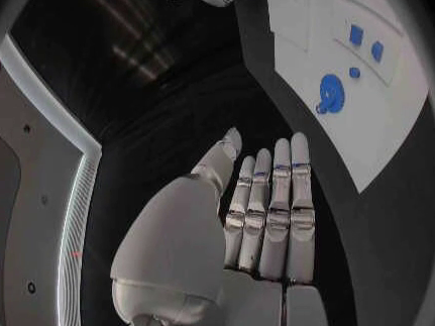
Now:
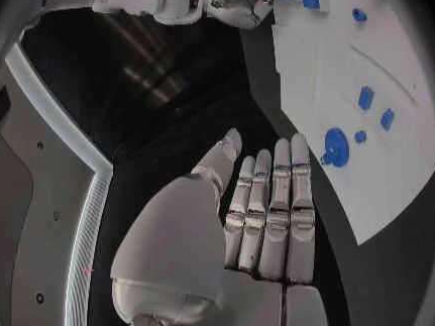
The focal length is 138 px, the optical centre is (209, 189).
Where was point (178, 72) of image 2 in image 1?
[166, 47]
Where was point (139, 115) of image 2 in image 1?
[127, 93]
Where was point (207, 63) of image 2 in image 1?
[195, 39]
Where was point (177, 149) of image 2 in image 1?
[164, 125]
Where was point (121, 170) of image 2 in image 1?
[110, 149]
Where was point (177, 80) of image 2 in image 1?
[164, 56]
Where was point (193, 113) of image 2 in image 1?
[181, 89]
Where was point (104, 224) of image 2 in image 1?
[93, 206]
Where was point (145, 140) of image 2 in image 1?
[133, 118]
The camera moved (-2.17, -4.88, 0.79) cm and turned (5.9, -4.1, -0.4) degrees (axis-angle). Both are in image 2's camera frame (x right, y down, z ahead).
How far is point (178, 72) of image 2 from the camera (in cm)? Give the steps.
In image 1: (166, 47)
Lens distortion: too large to triangulate
Depth ~ 94.4 cm
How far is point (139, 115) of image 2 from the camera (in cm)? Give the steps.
In image 1: (127, 93)
Lens distortion: too large to triangulate
Depth ~ 114.1 cm
